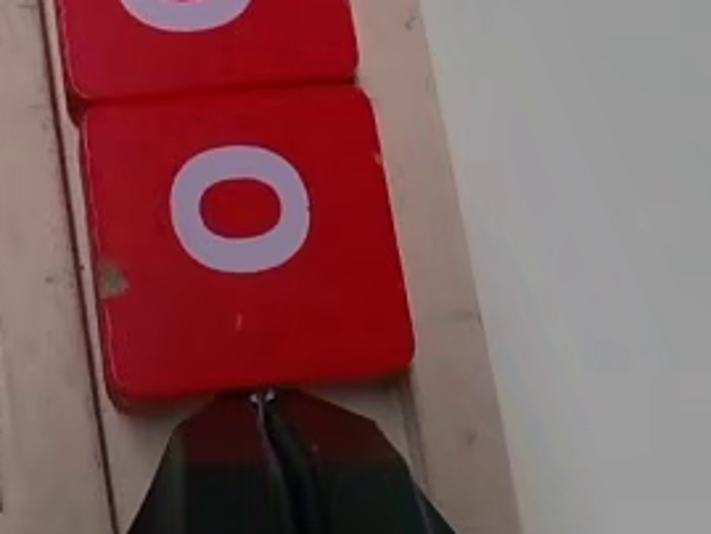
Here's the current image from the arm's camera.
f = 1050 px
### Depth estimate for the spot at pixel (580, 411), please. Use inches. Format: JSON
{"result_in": 4.8}

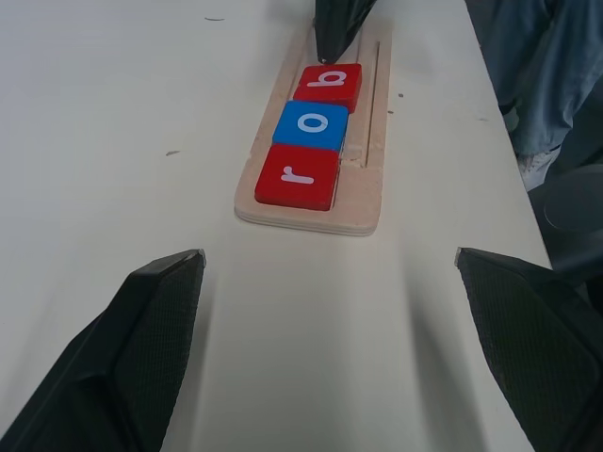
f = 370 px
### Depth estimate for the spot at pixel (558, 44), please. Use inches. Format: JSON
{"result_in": 30.3}

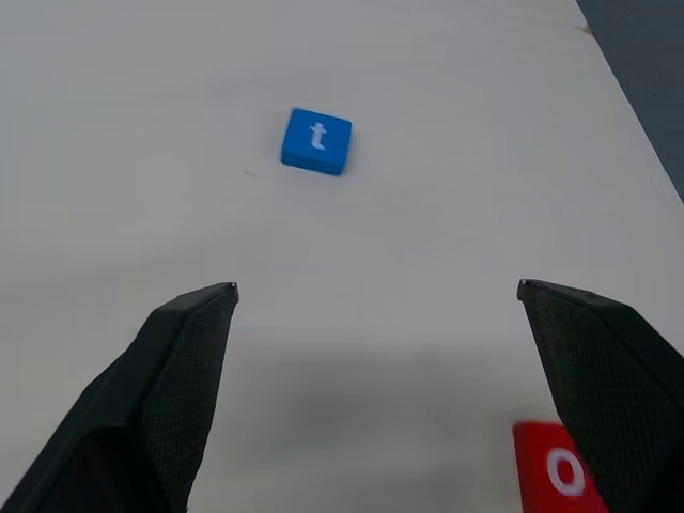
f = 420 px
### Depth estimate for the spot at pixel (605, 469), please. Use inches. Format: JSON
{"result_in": 2.8}

